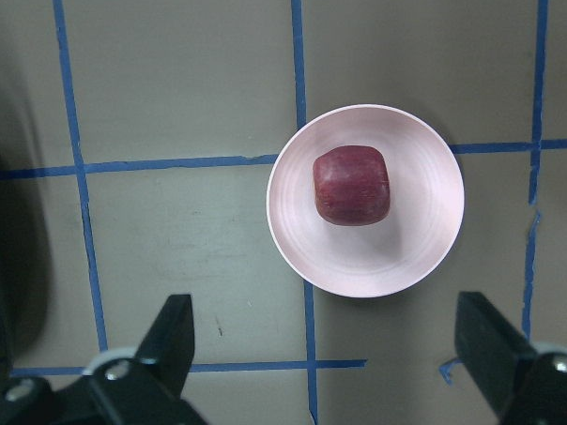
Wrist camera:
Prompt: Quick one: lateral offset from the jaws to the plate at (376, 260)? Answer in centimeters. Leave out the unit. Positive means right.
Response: 7.2

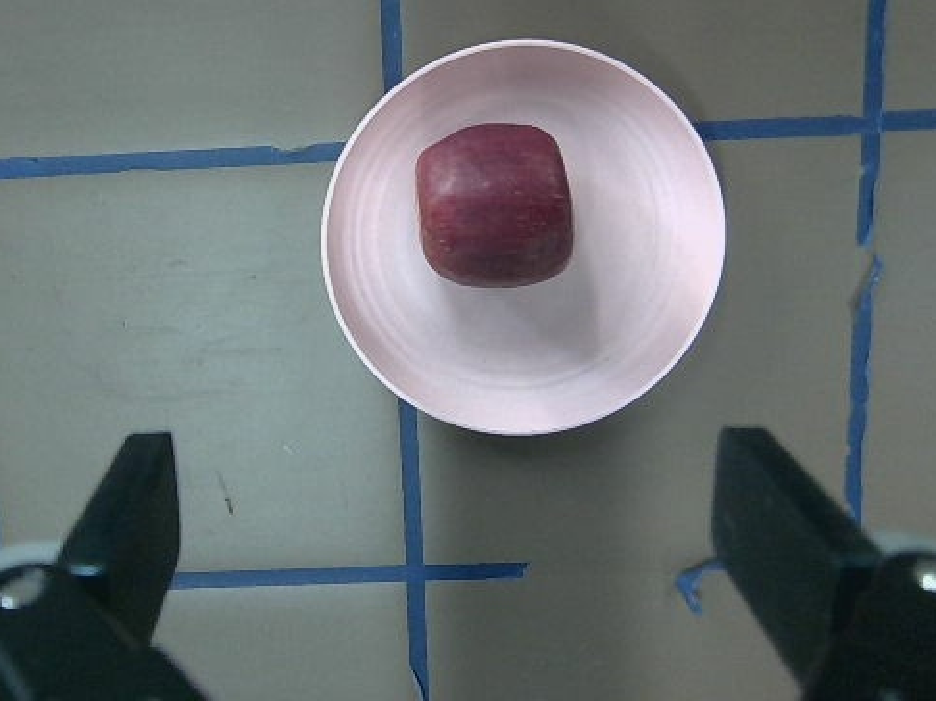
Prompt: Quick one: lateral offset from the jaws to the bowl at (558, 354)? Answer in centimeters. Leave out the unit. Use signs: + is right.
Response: 7.5

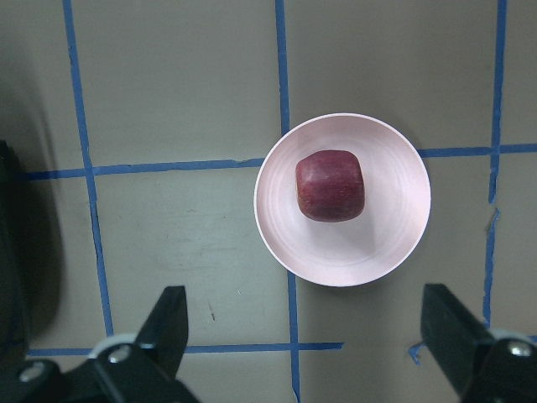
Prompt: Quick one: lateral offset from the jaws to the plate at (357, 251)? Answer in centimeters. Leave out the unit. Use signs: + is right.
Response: 7.9

